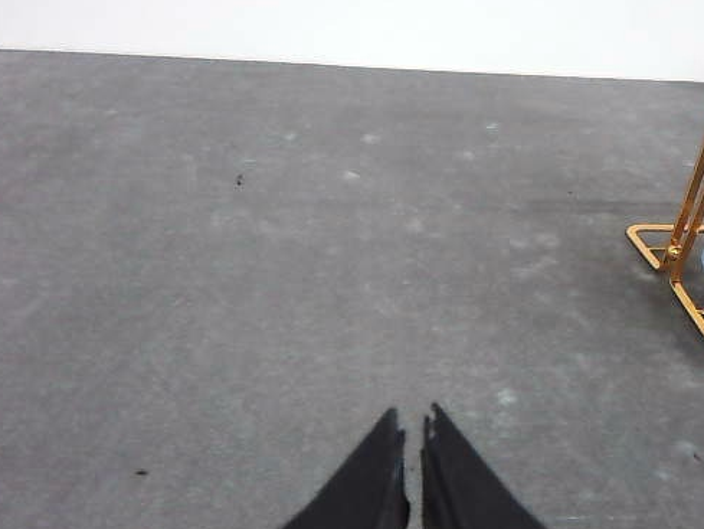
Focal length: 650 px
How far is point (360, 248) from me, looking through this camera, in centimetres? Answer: 39
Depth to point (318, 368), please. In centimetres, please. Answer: 30
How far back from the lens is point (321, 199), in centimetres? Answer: 44
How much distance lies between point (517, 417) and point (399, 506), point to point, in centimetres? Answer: 19
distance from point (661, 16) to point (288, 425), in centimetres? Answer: 62
